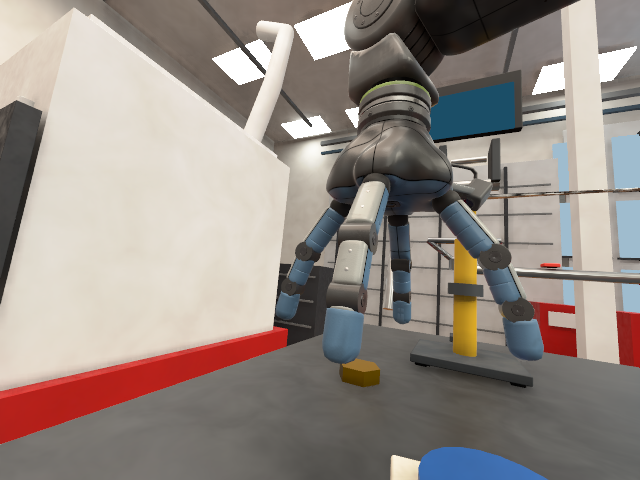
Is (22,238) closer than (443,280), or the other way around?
(22,238)

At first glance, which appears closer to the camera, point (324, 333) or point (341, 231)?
point (324, 333)

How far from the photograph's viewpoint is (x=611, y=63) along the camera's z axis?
3.860 m

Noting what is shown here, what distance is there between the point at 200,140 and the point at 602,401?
5.517 ft

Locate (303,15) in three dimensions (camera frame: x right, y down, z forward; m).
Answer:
(-0.226, -3.072, 3.649)

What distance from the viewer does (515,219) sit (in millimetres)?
4398

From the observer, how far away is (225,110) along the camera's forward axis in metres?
5.673

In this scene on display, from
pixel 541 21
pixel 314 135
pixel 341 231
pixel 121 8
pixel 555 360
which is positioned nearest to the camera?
pixel 341 231

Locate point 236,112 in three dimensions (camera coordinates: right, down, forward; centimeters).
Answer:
(-186.5, -284.8, 595.8)

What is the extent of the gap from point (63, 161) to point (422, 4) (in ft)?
4.082

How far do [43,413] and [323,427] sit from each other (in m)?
1.169

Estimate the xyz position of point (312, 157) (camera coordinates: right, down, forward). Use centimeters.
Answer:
(-18.5, -203.7, 658.6)

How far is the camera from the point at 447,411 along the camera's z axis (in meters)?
0.283

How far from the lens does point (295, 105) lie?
5.392m

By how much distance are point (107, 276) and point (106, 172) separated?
416 millimetres

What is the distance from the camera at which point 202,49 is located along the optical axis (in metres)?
4.365

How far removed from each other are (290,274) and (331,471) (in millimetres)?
142

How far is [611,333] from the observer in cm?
132.7

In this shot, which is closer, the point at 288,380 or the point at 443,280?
the point at 288,380

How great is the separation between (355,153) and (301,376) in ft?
0.945

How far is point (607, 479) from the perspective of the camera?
0.197m

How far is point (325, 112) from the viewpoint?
574.2cm

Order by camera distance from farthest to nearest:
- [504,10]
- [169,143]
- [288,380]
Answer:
[169,143]
[288,380]
[504,10]
